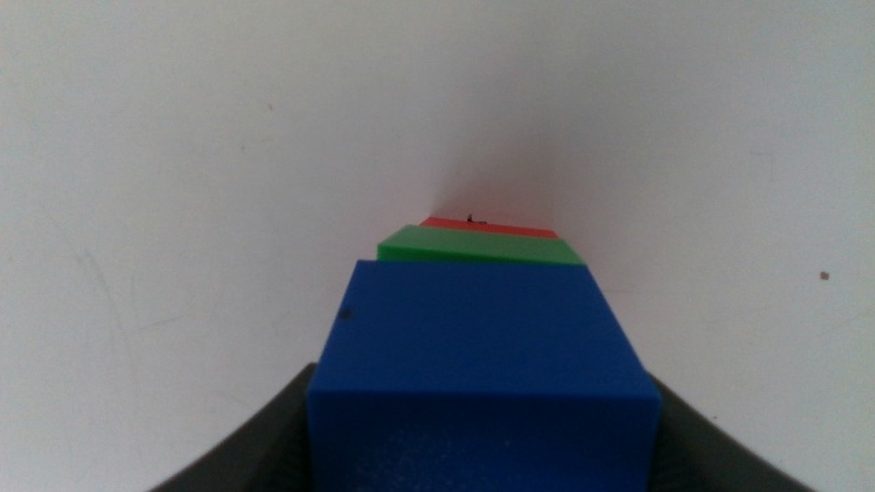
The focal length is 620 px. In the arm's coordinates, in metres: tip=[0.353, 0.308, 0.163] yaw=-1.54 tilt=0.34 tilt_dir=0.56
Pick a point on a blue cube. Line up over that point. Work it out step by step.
Blue cube: pixel (477, 340)
Where the gripper would land: (472, 409)
Error right in the picture: about 0.001 m
Error up in the picture: about 0.013 m
Picture right, in the arm's axes = (cos(yaw), sin(yaw)) = (cos(-1.54), sin(-1.54)) = (0.031, -1.000)
Picture up, in the arm's axes = (-sin(yaw), cos(yaw)) = (1.000, 0.031)
Move = error right * picture right + error up * picture up = 0.001 * (0.031, -1.000) + 0.013 * (1.000, 0.031) = (0.013, -0.001) m
Target = tip + move = (0.353, 0.308) + (0.013, -0.001) = (0.366, 0.307) m
Distance to move = sqrt(0.013^2 + (-0.001)^2) = 0.013 m
Lined up before the move (within 0.02 m)? 0.013 < 0.02, so yes
